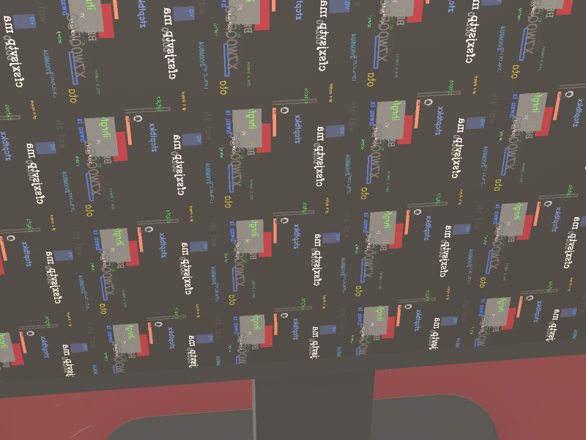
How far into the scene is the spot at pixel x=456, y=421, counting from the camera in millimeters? It's roughly 658 millimetres from the lens.
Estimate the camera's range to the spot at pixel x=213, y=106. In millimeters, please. The camera is 419 millimetres from the spot at pixel x=213, y=106.
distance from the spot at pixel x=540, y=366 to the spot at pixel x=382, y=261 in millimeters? 261 millimetres
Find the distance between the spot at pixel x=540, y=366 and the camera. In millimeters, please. Around 703 millimetres.
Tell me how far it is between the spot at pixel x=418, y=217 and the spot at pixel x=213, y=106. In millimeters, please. Straight line: 98 millimetres.
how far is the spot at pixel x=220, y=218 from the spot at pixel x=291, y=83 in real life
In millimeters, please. My estimate is 67 millimetres.
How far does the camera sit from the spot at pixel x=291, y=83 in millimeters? The depth is 415 millimetres.
